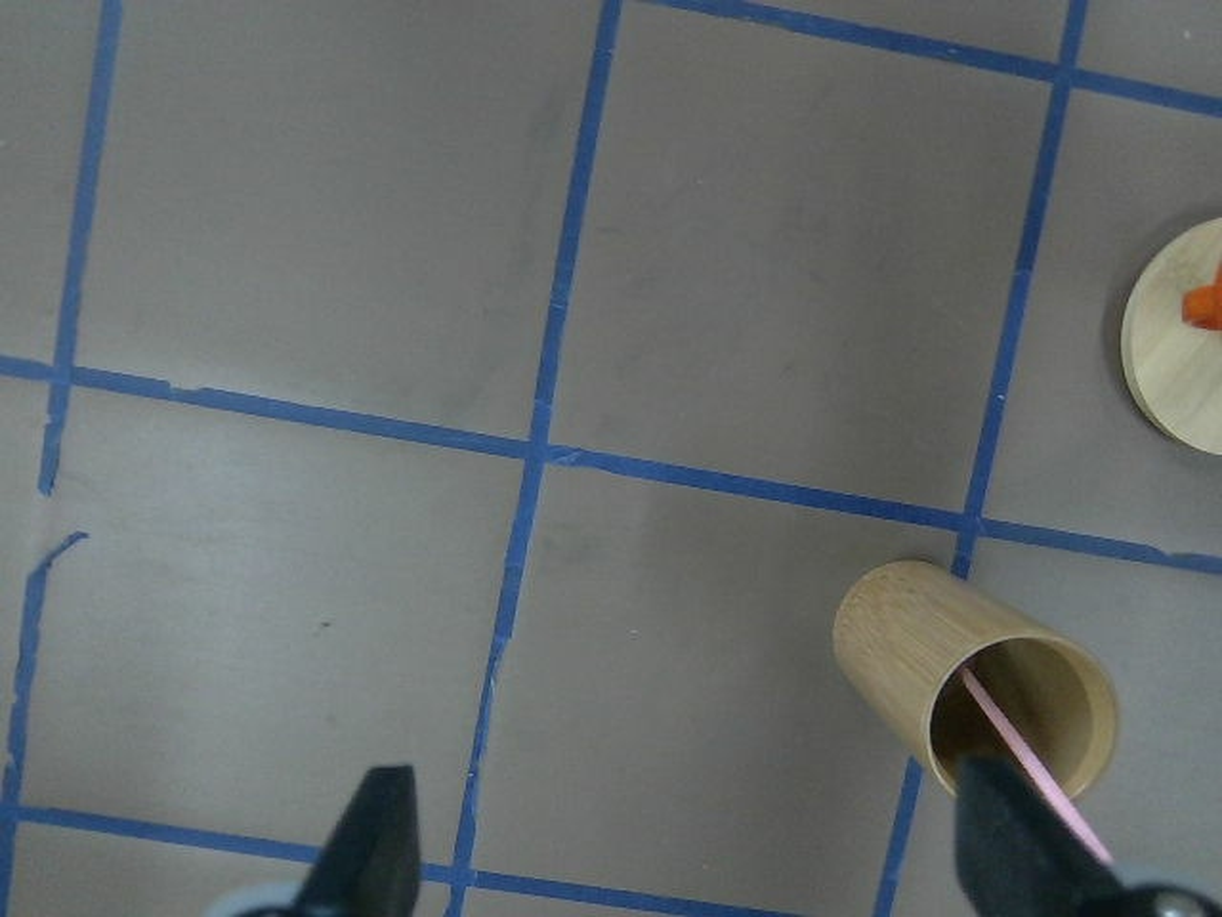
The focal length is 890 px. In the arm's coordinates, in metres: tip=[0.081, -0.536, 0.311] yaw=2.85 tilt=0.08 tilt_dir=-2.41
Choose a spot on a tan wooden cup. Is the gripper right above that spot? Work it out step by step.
Tan wooden cup: at (913, 621)
Where the gripper would land: (613, 544)
Offset right in the image ≈ 0.133 m
Offset up in the image ≈ -0.029 m
Image right, in the arm's axes = (cos(yaw), sin(yaw)) = (cos(2.85), sin(2.85)) = (-0.958, 0.287)
Image up, in the arm's axes = (-sin(yaw), cos(yaw)) = (-0.287, -0.958)
Move = offset right · image right + offset up · image up = 0.133 · (-0.958, 0.287) + (-0.029) · (-0.287, -0.958) = (-0.119, 0.066) m
Goal = tip + move = (0.081, -0.536) + (-0.119, 0.066) = (-0.038, -0.470) m
Distance to move = √((-0.119)² + 0.066²) = 0.136 m
Lined up (within 0.02 m)? 0.136 ≥ 0.02, so no
